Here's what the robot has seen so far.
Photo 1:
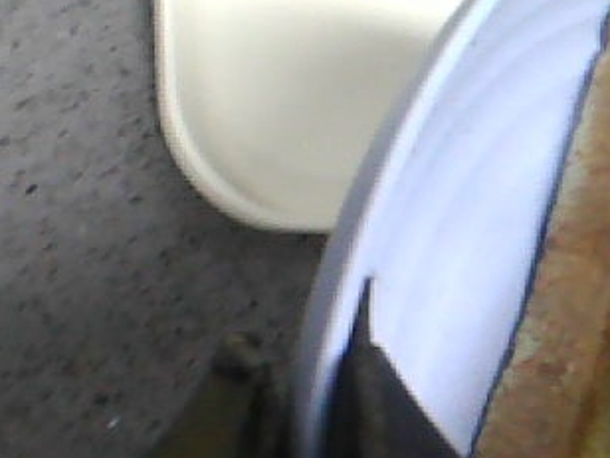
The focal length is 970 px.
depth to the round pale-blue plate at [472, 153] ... 0.166 m
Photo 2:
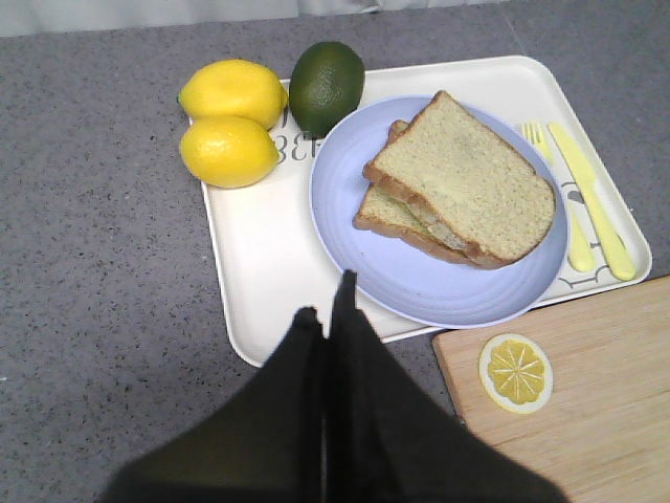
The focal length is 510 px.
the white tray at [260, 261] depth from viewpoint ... 0.418 m
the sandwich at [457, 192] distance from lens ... 0.403 m
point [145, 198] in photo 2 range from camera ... 0.431 m
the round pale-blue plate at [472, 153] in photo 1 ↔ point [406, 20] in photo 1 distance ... 0.157 m
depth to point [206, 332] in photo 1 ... 0.245 m
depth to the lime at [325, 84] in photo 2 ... 0.435 m
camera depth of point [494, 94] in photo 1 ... 0.166 m
